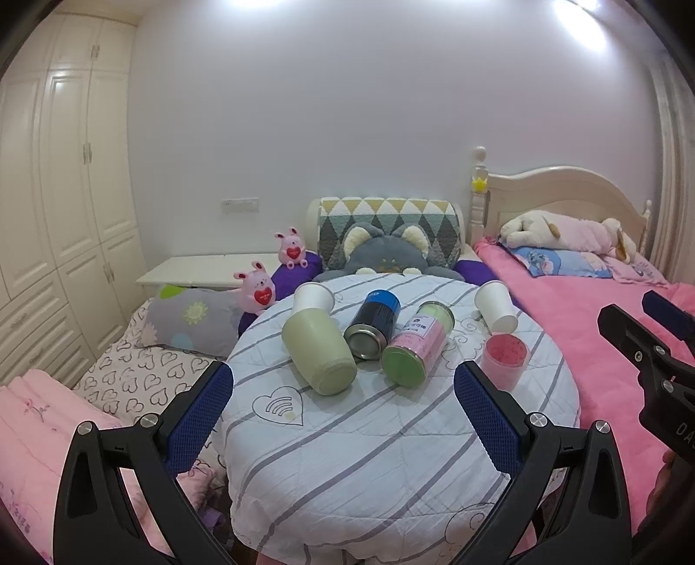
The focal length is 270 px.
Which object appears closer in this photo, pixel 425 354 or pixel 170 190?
pixel 425 354

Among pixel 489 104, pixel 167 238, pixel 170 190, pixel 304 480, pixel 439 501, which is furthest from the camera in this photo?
pixel 167 238

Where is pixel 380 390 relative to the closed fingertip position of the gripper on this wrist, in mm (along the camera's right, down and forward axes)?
(50, 97, 188)

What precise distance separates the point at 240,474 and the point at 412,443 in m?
0.190

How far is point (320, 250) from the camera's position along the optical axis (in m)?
1.202

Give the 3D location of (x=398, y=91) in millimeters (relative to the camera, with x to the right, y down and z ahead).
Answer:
(277, -940, 1017)

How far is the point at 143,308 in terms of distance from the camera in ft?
3.868

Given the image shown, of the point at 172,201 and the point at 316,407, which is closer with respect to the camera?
the point at 316,407

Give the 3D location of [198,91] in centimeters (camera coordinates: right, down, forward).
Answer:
(-83.8, -113.8, 108.8)

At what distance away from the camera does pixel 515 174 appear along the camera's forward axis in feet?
3.614

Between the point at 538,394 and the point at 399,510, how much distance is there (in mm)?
240

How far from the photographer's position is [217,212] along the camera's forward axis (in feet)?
4.719

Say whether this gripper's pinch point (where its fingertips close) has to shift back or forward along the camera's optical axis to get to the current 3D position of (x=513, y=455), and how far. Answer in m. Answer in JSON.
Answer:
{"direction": "back", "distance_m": 0.073}

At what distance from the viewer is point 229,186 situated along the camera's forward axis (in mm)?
1354

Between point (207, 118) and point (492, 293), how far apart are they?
1.604 m

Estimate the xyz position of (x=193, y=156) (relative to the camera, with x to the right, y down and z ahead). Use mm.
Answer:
(-877, -771, 1283)

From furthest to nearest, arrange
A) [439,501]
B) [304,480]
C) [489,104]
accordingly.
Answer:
[489,104] > [304,480] > [439,501]

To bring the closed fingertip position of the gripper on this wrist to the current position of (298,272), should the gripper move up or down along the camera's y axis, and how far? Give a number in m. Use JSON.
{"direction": "up", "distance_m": 0.087}

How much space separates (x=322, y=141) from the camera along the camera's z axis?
1189 millimetres

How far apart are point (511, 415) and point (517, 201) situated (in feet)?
4.758

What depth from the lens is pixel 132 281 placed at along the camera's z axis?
59.96 inches

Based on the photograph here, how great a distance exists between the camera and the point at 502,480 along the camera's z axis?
17.7 centimetres

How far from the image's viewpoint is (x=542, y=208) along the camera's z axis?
43.60 inches

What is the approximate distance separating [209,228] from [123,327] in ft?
3.247

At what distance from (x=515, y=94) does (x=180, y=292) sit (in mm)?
1996

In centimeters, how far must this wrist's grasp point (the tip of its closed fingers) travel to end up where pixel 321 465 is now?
17.3

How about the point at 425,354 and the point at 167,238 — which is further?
the point at 167,238
